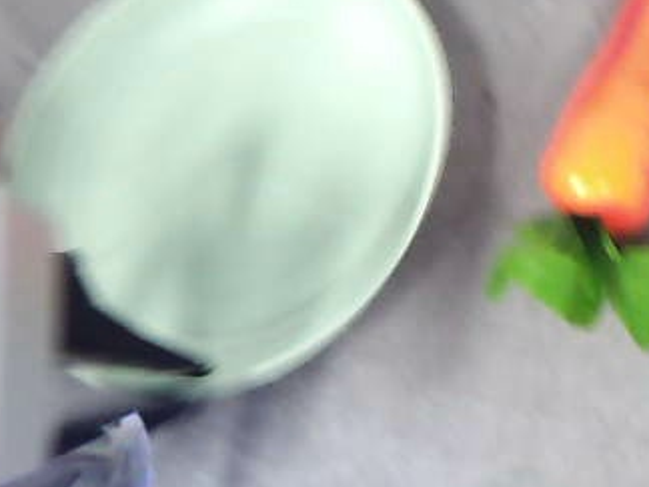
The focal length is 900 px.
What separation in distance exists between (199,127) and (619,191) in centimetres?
19.6

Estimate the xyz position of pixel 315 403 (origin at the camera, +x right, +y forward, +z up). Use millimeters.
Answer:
(-3, 351, -62)

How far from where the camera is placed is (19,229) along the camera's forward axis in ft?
0.826

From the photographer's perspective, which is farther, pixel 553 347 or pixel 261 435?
pixel 261 435

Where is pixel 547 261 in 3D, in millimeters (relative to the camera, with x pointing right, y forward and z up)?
(71, 280, -6)

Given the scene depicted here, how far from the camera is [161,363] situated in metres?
0.317

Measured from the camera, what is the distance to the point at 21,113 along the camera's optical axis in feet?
1.493

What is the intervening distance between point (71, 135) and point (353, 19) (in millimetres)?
142

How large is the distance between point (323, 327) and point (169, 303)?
74 millimetres

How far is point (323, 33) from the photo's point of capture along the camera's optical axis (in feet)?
1.299

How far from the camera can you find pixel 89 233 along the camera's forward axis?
0.416 metres

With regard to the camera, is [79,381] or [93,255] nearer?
[79,381]

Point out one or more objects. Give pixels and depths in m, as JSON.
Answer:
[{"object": "carrot", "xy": [639, 61], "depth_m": 0.301}, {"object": "plate", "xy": [241, 139], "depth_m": 0.398}]

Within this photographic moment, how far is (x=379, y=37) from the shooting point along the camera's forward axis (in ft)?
1.230

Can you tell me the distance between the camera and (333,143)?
0.376 m

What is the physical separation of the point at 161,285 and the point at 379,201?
0.333 feet

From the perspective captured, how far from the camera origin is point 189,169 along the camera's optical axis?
1.329 feet

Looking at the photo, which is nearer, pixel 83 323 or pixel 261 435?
pixel 83 323
